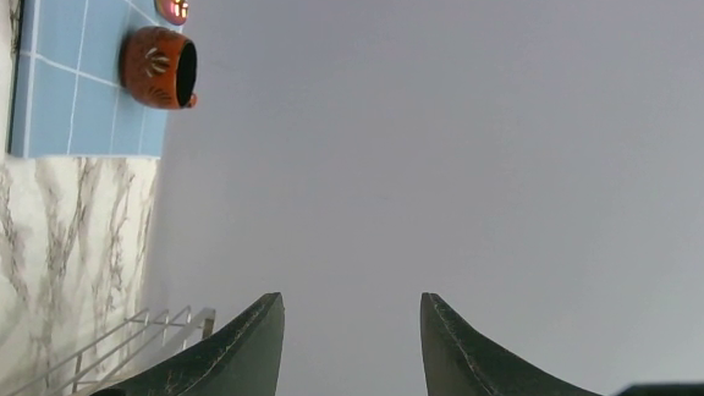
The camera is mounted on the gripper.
**Question:** I'm about to grab the brown cup at pixel (159, 59). How wide is it, in cm? Digits only.
**Answer:** 8.0

**Question:** At what distance from the camera does the brown cup at pixel (159, 59) appear, in cm? Digits only.
**Answer:** 46.7

